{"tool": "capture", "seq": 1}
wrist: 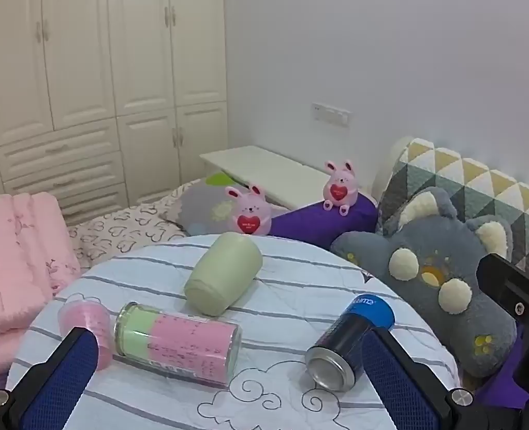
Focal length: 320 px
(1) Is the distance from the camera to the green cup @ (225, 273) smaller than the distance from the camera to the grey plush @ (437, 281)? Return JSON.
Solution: {"answer": true}
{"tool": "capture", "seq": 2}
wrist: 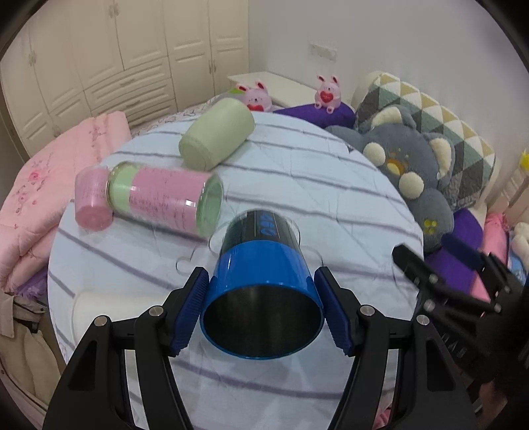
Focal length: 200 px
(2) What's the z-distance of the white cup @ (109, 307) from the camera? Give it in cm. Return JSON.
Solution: {"answer_cm": 15.7}
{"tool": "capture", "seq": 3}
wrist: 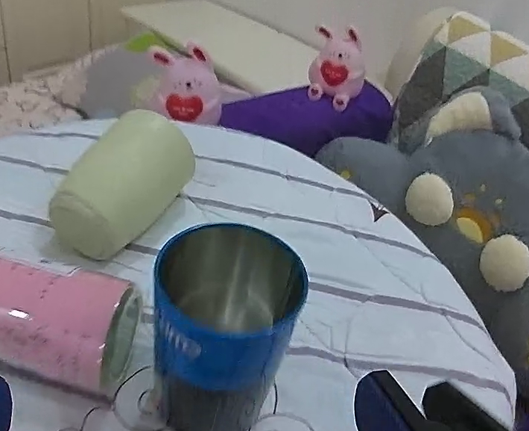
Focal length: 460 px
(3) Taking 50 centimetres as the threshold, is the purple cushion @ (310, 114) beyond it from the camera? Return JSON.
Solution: {"answer": true}
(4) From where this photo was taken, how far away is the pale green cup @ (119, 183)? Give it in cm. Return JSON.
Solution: {"answer_cm": 30.5}
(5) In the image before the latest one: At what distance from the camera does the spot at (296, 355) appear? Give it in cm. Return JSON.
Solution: {"answer_cm": 14.4}
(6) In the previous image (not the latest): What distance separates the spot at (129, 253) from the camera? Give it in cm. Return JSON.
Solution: {"answer_cm": 19.9}
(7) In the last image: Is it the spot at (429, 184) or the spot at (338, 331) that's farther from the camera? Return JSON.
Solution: {"answer": "spot at (429, 184)"}
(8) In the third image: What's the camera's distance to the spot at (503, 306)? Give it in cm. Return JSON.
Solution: {"answer_cm": 69.6}
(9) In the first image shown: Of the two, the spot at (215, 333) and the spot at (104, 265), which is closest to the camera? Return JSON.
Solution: {"answer": "spot at (215, 333)"}
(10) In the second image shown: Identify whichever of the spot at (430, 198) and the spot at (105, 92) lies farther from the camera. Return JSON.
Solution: {"answer": "spot at (105, 92)"}
